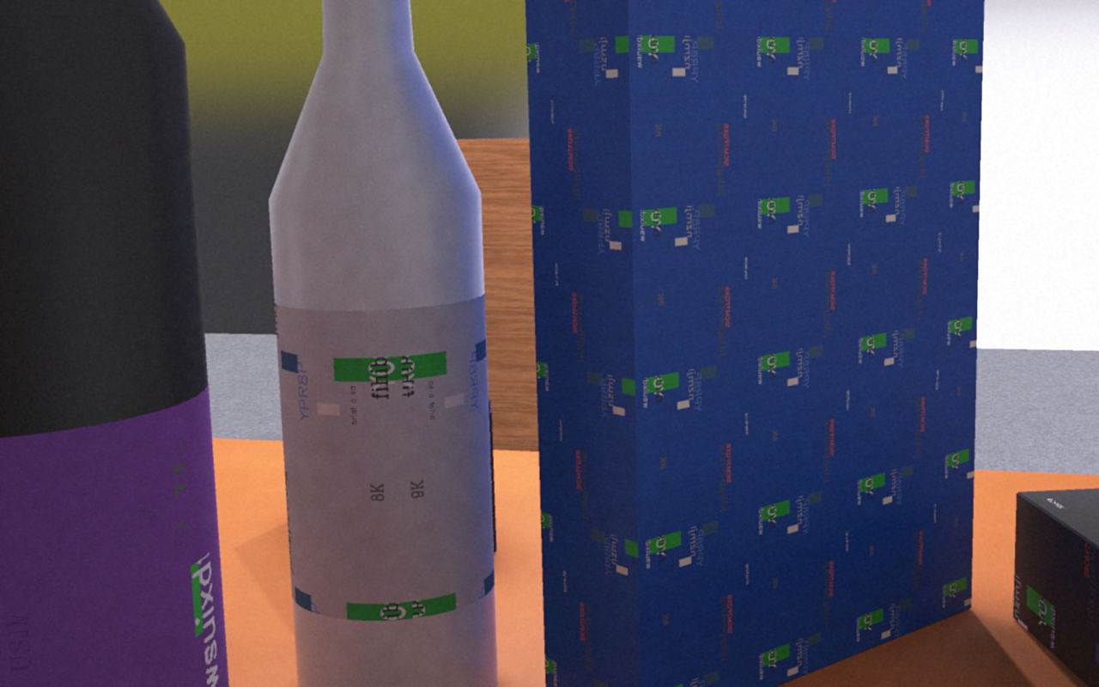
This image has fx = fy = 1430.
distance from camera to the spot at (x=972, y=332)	58.7cm
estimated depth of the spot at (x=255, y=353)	504.7cm
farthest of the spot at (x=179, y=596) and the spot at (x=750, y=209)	the spot at (x=750, y=209)
